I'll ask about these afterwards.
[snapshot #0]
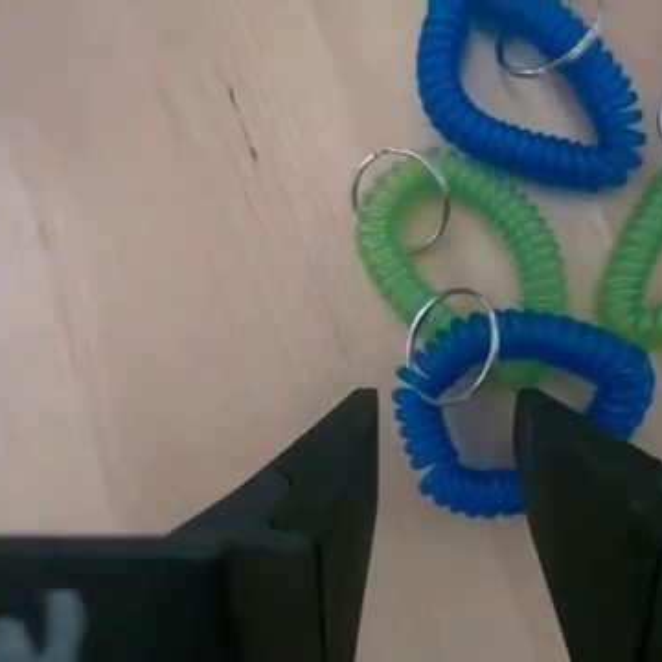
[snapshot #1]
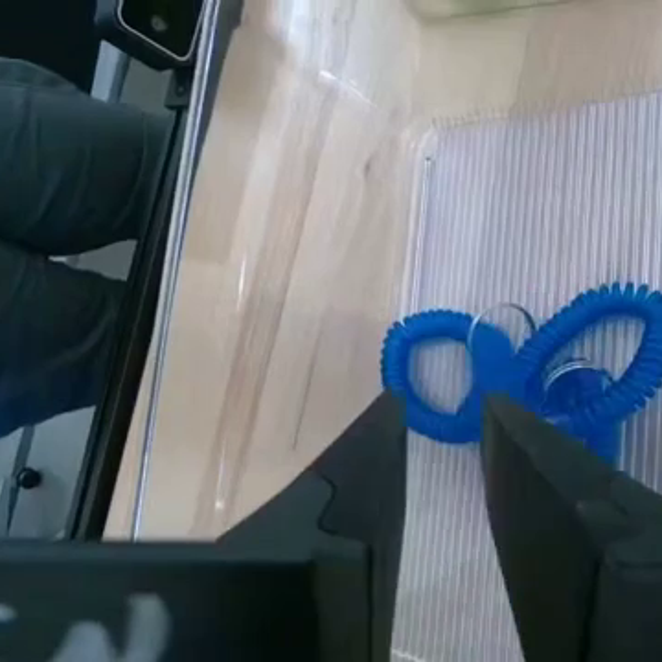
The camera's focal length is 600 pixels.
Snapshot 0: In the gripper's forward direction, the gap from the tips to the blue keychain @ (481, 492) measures 0.011 meters.
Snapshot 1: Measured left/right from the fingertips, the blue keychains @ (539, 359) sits 0.039 meters to the right.
